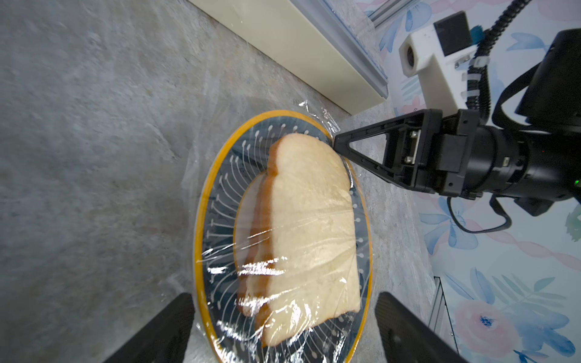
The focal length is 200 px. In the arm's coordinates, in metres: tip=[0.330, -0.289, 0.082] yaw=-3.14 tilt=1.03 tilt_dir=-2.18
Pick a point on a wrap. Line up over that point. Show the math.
Wrap: pixel (267, 267)
Spot straight below the gripper: (257, 293)
Gap right in the image ≈ 0.005 m
Gap up in the image ≈ 0.012 m
Image right, in the arm's axes = (cos(yaw), sin(yaw)) = (cos(-3.14), sin(-3.14)) = (-1.000, -0.002)
Image up, in the arm's axes = (-sin(yaw), cos(yaw)) = (0.002, -1.000)
Move = gap right × image right + gap up × image up = 0.005 × (-1.000, -0.002) + 0.012 × (0.002, -1.000) = (-0.005, -0.012) m
Goal = tip + move = (0.330, -0.289) + (-0.005, -0.012) = (0.325, -0.301) m
Length of the move = √((-0.005)² + (-0.012)²) = 0.013 m
Lined up to begin with (within 0.02 m)? 0.013 < 0.02, so yes
